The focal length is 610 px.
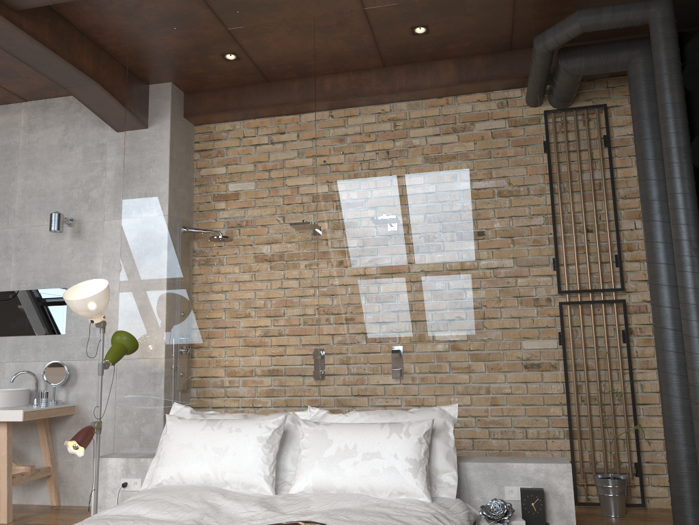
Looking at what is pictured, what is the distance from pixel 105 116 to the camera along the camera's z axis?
15.8 ft

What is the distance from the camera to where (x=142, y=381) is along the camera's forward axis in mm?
3994

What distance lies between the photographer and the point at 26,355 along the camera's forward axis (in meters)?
4.94

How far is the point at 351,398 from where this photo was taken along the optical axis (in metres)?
3.67

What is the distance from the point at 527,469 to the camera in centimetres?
320

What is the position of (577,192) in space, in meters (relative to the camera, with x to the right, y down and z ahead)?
(1.69, -0.52, 4.50)

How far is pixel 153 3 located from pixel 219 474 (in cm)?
294

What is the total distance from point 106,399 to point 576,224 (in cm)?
383

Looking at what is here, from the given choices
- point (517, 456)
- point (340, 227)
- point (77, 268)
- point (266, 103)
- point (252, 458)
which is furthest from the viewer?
point (77, 268)

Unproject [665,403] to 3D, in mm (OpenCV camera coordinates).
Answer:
(1912, 852, 3658)

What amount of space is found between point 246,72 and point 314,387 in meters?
2.18

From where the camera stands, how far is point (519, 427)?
11.3 ft

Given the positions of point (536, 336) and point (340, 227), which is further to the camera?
point (340, 227)

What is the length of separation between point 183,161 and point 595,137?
119 inches

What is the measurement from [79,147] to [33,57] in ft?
4.05

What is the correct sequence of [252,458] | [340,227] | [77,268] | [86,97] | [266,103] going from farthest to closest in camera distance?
[77,268], [86,97], [266,103], [340,227], [252,458]

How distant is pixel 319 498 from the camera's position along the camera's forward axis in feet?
9.41

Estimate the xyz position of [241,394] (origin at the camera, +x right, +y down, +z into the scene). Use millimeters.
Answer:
(-684, 831, 3829)

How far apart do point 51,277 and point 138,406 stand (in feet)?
5.59

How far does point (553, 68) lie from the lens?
4552 millimetres

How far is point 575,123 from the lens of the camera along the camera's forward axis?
4.58 m

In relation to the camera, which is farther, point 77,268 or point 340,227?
point 77,268

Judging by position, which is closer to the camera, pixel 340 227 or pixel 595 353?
pixel 340 227
